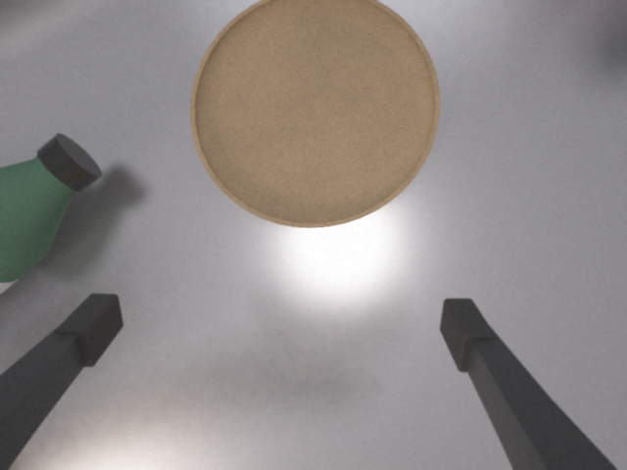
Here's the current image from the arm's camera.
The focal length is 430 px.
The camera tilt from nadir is 7 degrees.
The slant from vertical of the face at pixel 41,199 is 36 degrees.
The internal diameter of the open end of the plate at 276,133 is 13.7cm.
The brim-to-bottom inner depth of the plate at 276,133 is 0.9cm.
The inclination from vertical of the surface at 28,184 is 62 degrees.
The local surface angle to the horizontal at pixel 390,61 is 0 degrees.
